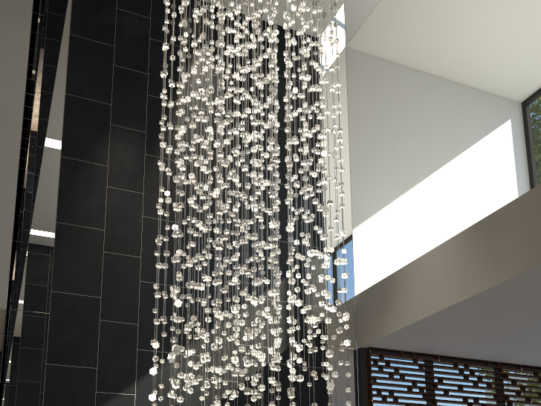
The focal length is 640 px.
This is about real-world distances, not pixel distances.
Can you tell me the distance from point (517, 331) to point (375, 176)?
2.12m

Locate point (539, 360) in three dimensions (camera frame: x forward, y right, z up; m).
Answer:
(6.03, 2.59, -1.48)

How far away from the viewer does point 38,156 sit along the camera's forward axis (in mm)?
5196

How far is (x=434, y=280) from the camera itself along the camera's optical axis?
4.83 metres

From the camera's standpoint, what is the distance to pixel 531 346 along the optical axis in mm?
5591

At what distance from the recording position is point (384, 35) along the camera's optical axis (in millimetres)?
6958

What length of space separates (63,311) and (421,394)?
3.17 metres

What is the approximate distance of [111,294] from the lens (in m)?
4.93

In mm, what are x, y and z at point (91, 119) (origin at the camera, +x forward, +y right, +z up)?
(5530, -1454, 646)

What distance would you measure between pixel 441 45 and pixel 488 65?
2.11ft

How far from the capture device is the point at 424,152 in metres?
6.95

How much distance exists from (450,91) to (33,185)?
456 centimetres

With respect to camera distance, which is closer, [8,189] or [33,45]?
[8,189]

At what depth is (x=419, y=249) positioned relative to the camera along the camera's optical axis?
6.39m

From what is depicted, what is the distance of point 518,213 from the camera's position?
4.21m

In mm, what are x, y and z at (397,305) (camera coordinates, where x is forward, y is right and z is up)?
(5187, 1036, -818)

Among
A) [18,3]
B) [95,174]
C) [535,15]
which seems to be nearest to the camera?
[95,174]

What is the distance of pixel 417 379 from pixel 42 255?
3.41 metres

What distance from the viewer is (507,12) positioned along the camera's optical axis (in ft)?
22.0

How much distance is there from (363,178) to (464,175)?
4.21ft

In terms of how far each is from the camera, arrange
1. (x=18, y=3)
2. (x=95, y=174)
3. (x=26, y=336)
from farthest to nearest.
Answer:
1. (x=18, y=3)
2. (x=95, y=174)
3. (x=26, y=336)

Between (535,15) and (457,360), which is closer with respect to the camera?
(457,360)

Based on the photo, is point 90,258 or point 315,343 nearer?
point 90,258
